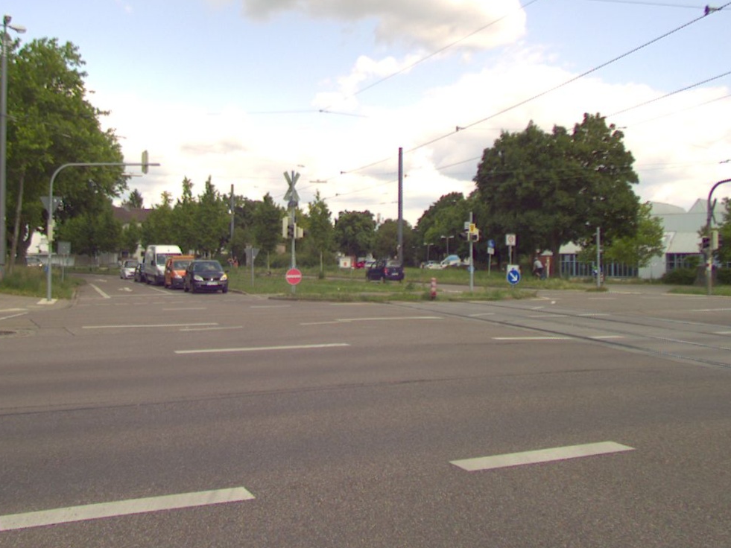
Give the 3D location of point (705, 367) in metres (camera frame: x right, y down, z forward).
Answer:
(4.47, 1.19, 10.80)

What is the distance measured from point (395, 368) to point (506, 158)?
166ft

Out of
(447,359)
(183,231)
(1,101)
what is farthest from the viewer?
(183,231)

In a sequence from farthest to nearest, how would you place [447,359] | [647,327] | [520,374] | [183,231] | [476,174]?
[476,174] → [183,231] → [647,327] → [447,359] → [520,374]

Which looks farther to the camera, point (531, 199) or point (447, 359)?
point (531, 199)

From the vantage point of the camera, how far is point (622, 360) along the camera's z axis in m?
11.2

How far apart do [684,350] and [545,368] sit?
4165 millimetres

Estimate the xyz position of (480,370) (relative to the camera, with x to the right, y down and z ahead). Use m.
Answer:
(1.41, 1.17, 9.73)

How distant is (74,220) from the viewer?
2854 inches

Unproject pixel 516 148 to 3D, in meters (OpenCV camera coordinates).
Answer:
(11.17, -9.29, 58.16)

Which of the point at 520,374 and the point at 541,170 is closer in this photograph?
the point at 520,374

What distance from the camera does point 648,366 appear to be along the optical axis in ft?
34.3

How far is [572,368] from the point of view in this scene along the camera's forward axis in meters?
10.2

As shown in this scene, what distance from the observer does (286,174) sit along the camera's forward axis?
31.5 metres

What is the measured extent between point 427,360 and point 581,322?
9.43 m

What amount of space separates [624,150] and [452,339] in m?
51.2

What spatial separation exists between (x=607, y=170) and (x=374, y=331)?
5296 centimetres

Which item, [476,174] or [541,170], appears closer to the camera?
[541,170]

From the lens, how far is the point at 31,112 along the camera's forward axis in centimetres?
4079

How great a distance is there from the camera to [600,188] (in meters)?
57.7

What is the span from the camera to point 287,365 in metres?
10.1

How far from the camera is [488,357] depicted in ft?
37.0

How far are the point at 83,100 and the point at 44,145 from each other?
181 inches
